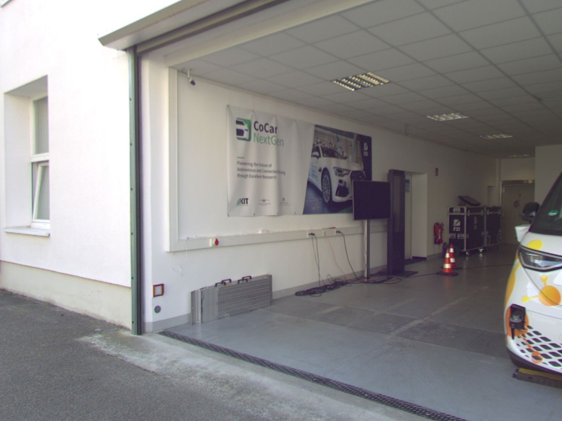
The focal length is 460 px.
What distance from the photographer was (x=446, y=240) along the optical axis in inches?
478

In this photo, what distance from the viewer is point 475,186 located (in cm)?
1409

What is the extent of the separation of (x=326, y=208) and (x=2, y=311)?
18.8 ft

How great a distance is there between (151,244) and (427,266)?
7.88m

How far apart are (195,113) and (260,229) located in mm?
1881

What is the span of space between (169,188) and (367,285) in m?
4.44

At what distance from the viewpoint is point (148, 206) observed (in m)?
5.22

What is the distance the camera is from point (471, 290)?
781 centimetres

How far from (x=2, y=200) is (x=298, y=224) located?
5.12 metres

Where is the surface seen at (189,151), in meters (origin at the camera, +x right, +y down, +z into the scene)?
(-1.12, -0.71, 5.63)

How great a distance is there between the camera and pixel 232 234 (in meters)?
6.19

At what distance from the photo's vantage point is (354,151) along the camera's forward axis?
8.60 metres

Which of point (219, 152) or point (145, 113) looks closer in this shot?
point (145, 113)

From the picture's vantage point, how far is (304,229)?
745 centimetres

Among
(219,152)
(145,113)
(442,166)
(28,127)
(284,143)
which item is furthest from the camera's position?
(442,166)

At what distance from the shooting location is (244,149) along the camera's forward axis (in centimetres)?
634

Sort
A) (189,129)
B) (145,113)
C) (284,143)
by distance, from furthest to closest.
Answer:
1. (284,143)
2. (189,129)
3. (145,113)

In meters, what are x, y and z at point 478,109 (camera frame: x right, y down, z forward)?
(3.28, -1.63, 7.60)

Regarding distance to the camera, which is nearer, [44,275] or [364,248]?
[44,275]

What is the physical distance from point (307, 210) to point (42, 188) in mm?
4793

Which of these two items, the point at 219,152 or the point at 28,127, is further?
the point at 28,127

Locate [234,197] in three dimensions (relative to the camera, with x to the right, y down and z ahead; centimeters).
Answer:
(-63, -17, 620)

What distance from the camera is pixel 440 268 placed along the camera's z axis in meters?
10.5
